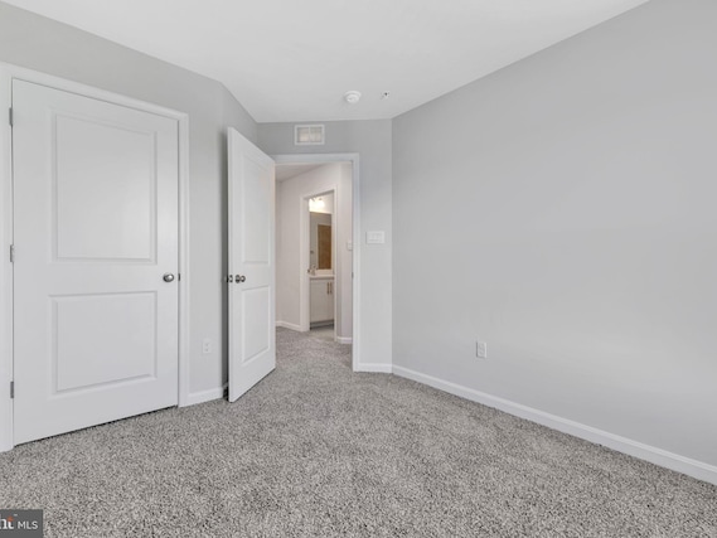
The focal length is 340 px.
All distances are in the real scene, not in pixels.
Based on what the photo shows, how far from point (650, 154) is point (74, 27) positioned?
10.6ft

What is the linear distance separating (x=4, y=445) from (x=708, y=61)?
3932 millimetres

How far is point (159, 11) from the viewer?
5.88 ft

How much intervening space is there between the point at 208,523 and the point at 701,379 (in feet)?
7.33

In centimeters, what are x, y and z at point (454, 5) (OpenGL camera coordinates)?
(50, 138, -175)

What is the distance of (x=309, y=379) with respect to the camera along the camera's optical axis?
292 cm

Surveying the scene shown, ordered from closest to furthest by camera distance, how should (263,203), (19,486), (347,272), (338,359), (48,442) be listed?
(19,486)
(48,442)
(263,203)
(338,359)
(347,272)

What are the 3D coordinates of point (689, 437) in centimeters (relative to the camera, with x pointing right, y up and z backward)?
(158, -81, -160)

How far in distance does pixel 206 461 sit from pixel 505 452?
1.53 meters

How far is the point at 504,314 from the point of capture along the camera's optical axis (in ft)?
7.58

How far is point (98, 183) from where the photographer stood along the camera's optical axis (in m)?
2.03

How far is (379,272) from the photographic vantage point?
124 inches

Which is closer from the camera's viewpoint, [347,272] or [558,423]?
[558,423]

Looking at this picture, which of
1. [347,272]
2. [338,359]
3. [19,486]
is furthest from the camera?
[347,272]

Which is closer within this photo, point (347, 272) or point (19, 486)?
point (19, 486)

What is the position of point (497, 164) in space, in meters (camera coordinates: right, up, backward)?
(0.97, 0.73, -2.34)

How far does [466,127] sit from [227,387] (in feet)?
8.80

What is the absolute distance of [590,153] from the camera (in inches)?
74.6

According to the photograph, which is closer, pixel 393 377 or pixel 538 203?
pixel 538 203

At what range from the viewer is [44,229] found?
1.87m

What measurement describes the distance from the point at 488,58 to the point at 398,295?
6.27 feet

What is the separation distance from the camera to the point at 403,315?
3032 millimetres

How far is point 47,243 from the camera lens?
188 cm
